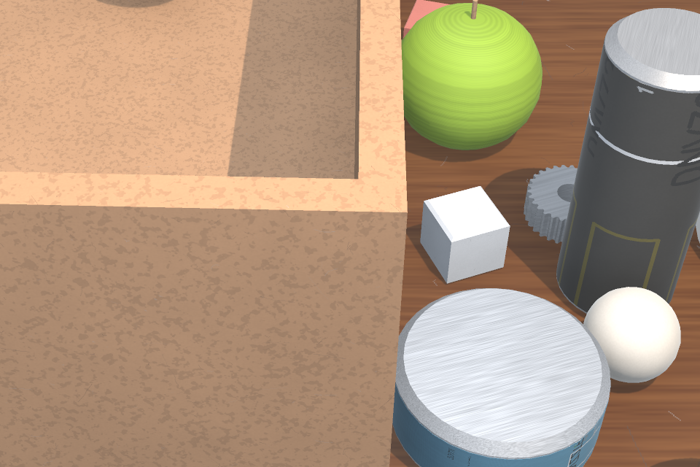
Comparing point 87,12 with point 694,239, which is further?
point 87,12

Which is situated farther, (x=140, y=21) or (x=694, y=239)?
(x=140, y=21)

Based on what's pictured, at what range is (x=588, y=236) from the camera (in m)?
0.461

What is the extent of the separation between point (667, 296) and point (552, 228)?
66mm

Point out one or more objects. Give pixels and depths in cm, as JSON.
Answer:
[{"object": "can", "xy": [637, 162], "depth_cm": 42.3}]

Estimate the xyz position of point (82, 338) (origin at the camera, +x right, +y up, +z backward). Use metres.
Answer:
(-0.079, -0.031, -0.324)

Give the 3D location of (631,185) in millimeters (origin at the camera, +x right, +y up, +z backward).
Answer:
(111, 19, -431)

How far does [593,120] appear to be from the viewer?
43.4 centimetres

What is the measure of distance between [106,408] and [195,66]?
0.311 m

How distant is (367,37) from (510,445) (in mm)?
158

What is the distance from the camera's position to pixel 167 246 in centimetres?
29.7

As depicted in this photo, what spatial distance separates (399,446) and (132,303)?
16.4cm

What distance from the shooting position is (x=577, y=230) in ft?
1.533

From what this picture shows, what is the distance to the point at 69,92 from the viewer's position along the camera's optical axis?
0.600m

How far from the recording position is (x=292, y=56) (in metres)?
0.629

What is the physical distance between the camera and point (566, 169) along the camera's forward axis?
54.1 centimetres

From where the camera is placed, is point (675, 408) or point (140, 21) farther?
point (140, 21)

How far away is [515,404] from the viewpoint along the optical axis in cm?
41.1
